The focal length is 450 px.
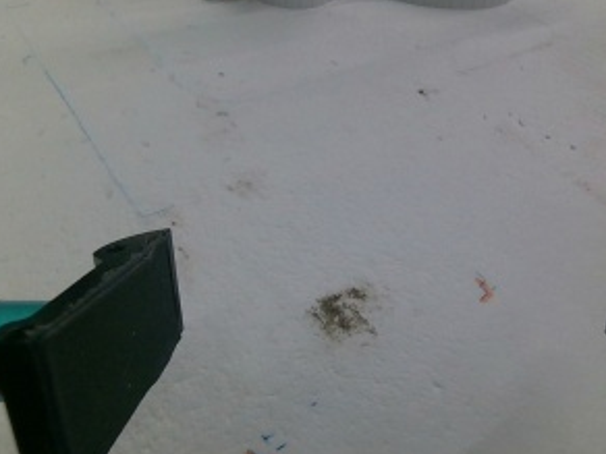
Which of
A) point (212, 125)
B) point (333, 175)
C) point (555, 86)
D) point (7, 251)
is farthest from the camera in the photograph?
point (555, 86)

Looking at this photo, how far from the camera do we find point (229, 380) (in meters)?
0.138

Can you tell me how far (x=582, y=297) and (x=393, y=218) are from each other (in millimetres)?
80

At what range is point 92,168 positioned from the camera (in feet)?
0.651

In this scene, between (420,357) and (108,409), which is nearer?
(108,409)

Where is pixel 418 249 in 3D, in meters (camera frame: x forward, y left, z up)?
(0.177, -0.046, -0.009)

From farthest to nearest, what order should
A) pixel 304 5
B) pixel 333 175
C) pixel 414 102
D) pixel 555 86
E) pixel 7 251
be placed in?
1. pixel 304 5
2. pixel 555 86
3. pixel 414 102
4. pixel 333 175
5. pixel 7 251

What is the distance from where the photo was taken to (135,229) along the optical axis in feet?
0.582

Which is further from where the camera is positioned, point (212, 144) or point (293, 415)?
point (212, 144)

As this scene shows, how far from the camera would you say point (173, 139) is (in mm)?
215

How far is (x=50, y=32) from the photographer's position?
0.278 metres

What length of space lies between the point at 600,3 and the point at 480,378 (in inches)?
16.80

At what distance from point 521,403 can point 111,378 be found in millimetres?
122

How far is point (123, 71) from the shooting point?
0.253 meters

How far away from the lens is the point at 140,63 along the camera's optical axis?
0.261 meters

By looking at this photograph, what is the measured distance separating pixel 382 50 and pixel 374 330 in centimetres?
20.7

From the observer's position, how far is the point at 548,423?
13.1 cm

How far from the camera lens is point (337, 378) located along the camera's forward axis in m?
0.140

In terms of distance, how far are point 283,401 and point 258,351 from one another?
18 millimetres

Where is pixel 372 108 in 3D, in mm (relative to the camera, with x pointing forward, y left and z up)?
(243, -39, 65)

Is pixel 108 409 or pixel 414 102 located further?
pixel 414 102

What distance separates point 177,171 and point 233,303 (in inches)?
2.90

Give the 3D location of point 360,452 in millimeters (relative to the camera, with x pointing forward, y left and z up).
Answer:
(125, -16, -64)
